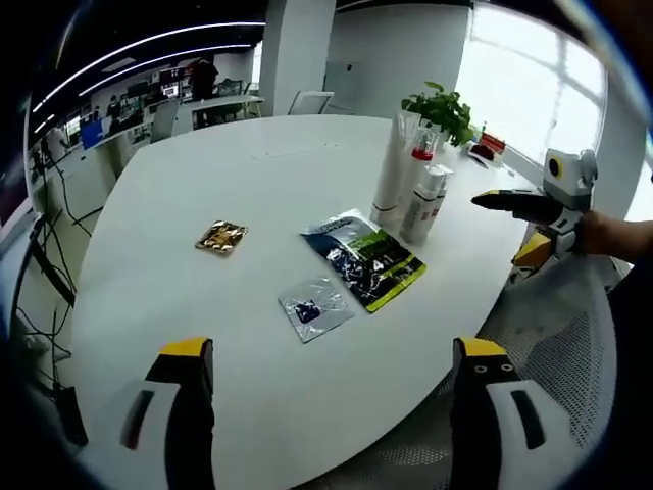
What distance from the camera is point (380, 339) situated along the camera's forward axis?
0.209 metres

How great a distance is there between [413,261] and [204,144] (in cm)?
74.3

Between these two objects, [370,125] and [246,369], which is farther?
[370,125]

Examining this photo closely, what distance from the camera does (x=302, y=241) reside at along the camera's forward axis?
304mm

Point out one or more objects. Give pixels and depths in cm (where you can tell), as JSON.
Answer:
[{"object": "potted plant", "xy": [441, 110], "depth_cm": 75.3}, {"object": "big window", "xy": [521, 83]}, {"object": "large white counter", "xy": [256, 194], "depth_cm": 38.3}]

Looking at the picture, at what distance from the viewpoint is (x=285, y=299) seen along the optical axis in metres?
0.233

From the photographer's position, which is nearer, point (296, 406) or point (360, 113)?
point (296, 406)

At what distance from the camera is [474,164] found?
86.8 centimetres

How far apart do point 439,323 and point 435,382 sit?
7.7 centimetres

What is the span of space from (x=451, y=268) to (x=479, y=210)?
29.4 cm

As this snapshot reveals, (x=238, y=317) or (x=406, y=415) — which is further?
(x=238, y=317)

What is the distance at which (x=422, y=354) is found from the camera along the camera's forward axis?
19.7 centimetres

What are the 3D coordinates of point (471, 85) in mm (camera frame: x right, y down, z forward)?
(1567, -1768, 1507)

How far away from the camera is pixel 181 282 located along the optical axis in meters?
0.224

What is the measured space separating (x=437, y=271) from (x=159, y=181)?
63.7cm

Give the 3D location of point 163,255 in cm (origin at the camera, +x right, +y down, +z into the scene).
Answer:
(-24.8, 1.7, 24.8)

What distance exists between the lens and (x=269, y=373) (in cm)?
17.0

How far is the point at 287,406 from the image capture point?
14.8 cm
